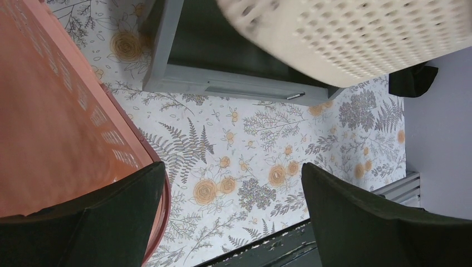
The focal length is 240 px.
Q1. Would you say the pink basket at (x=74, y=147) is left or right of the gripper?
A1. Left, as far as I can tell.

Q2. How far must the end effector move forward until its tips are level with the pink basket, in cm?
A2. Approx. 9.5cm.

